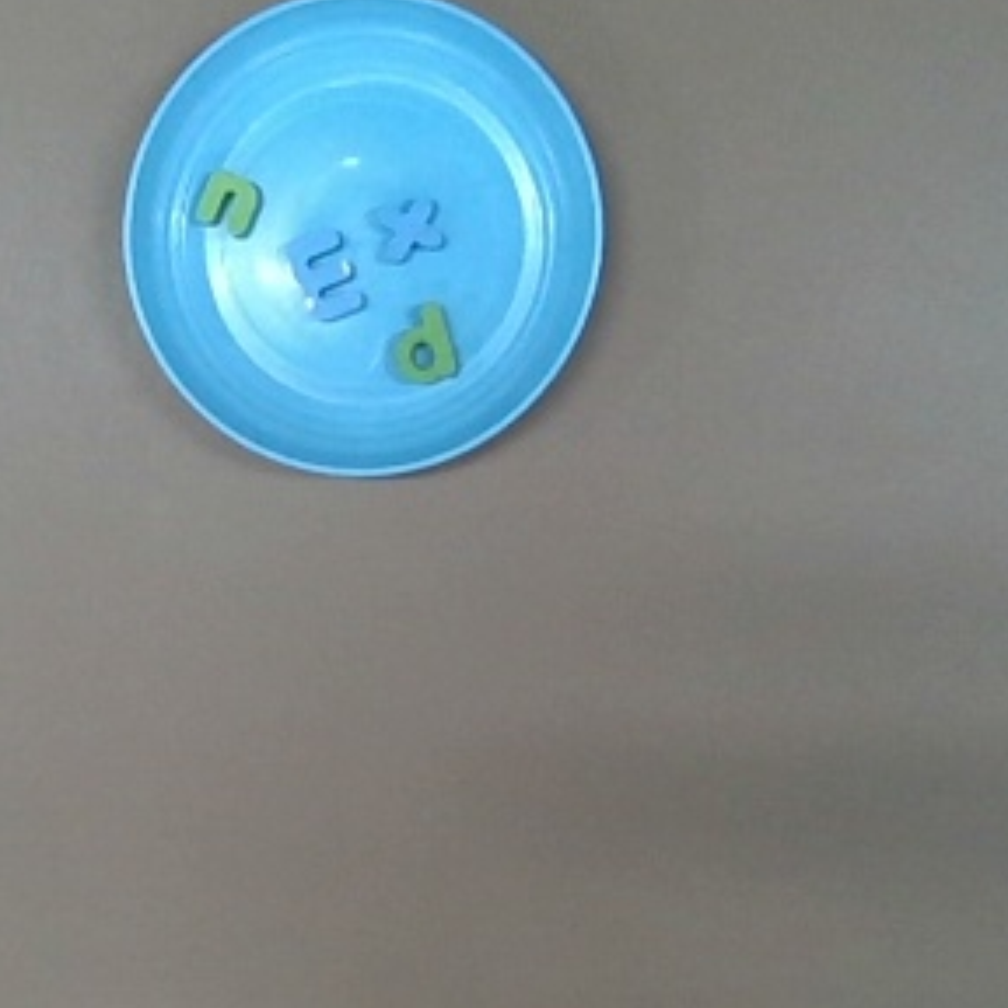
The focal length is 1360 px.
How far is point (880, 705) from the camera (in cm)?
60.3
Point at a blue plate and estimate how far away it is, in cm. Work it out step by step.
Location: (362, 204)
Opposite edges: (127, 232), (600, 232)
Apparent size = 600 - 127 = 473 px
Real size ≈ 19.8 cm
Distance from the camera = focal length · real size / apparent size = 1360 · 19.8 / 473 = 56.9 cm
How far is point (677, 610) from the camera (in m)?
0.602
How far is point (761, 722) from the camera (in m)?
0.606
